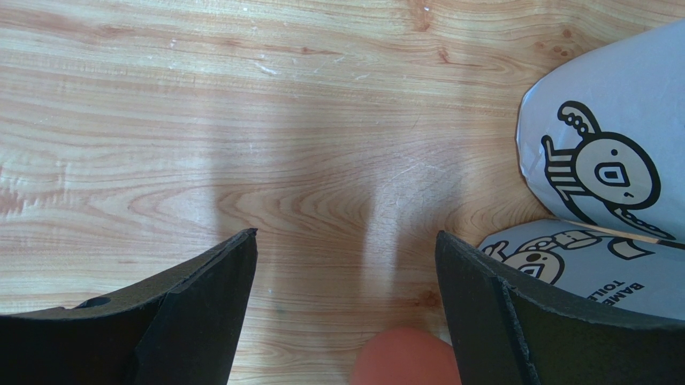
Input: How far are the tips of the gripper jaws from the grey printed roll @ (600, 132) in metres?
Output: 0.118 m
